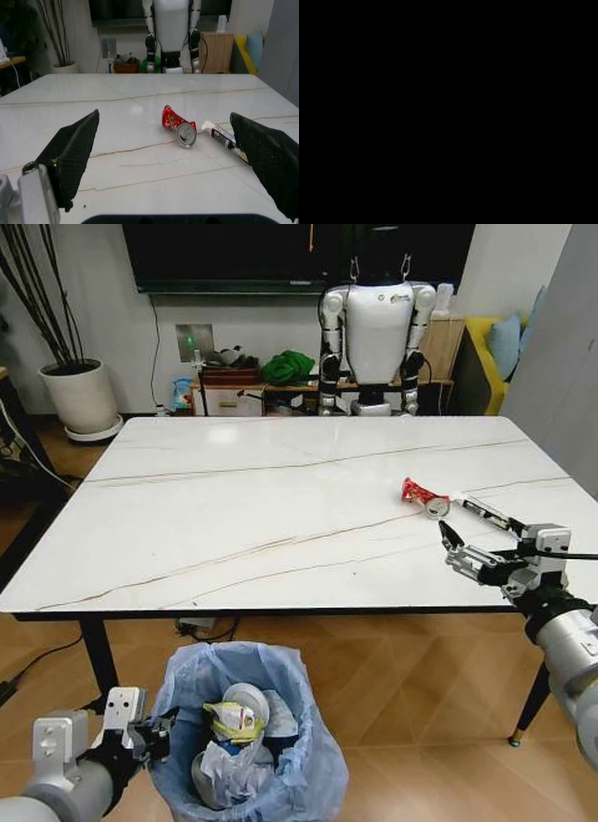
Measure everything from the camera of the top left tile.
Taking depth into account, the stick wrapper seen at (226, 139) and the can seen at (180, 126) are 12.5 cm apart.
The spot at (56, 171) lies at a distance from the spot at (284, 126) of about 62.5 cm.
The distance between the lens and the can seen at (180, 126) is 41.4 cm.
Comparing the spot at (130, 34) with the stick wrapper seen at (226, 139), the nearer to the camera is the stick wrapper seen at (226, 139).
